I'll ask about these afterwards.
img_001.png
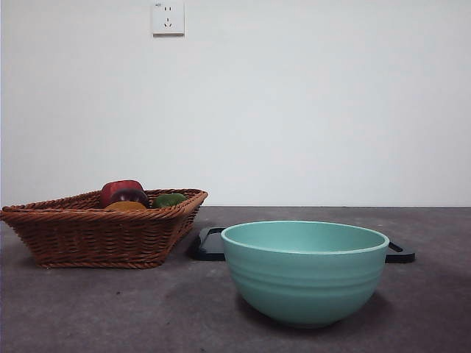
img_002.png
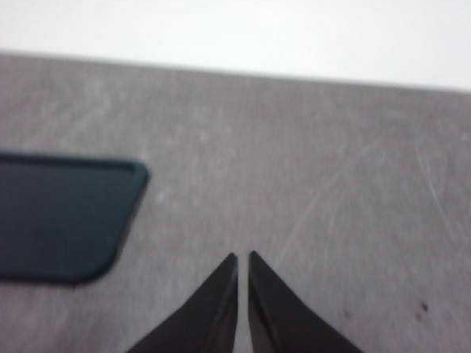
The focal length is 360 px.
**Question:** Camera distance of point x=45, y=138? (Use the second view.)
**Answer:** 43.3 cm

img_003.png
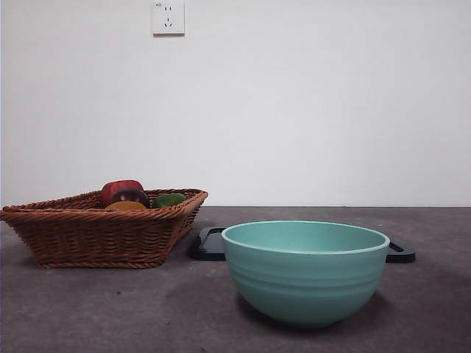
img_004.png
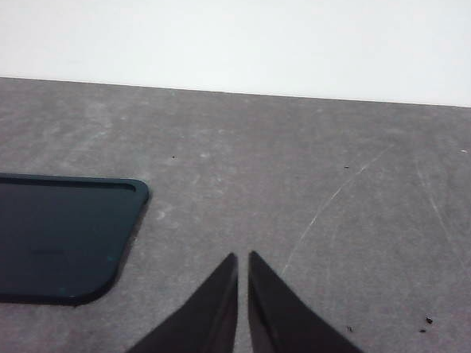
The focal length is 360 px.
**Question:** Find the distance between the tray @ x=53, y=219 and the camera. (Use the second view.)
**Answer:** 31.1 cm

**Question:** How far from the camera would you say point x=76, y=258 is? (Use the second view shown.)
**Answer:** 27.5 cm

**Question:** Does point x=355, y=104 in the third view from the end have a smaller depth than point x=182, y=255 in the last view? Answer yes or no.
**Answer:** No

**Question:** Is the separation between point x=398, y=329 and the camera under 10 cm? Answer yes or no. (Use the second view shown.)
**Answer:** No

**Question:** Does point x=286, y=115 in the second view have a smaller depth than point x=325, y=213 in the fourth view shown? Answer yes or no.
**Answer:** No

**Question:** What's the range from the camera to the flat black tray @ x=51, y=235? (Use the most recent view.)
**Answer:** 31.5 cm

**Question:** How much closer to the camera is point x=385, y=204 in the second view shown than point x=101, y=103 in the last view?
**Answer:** 24.5 cm

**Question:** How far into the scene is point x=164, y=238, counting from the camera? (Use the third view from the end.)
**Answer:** 30.7 cm

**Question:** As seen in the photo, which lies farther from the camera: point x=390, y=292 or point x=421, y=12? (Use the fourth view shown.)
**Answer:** Point x=421, y=12

